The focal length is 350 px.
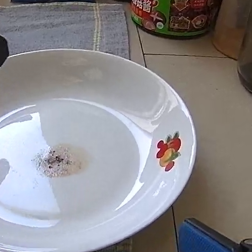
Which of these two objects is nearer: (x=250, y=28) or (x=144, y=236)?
(x=144, y=236)

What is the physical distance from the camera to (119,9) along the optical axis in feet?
1.362

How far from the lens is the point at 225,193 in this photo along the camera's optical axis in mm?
228

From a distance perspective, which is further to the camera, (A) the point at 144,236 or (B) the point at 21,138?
(B) the point at 21,138

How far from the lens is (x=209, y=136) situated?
0.876ft

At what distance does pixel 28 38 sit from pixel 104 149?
18.6 centimetres

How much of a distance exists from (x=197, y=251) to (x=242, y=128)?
0.599 feet

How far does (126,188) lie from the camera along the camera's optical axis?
212 millimetres

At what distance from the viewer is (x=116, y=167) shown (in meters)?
0.225

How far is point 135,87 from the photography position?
0.847 feet

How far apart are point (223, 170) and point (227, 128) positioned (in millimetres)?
45

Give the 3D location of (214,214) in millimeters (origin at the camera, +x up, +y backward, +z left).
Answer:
(-56, -215, -58)

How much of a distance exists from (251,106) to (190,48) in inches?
3.94

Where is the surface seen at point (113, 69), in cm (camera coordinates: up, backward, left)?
(4.3, -26.8, 0.9)

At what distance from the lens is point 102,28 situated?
380 mm

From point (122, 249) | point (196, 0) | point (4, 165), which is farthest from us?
point (196, 0)

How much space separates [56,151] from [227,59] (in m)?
0.214

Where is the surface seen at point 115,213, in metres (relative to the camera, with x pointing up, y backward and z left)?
(-0.050, -0.195, 0.005)

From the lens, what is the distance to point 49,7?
414mm

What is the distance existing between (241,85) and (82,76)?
0.503ft

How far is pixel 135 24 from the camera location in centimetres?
39.7

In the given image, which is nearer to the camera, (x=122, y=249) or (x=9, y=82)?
(x=122, y=249)

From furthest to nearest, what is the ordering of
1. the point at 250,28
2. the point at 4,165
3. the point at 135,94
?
1. the point at 250,28
2. the point at 135,94
3. the point at 4,165
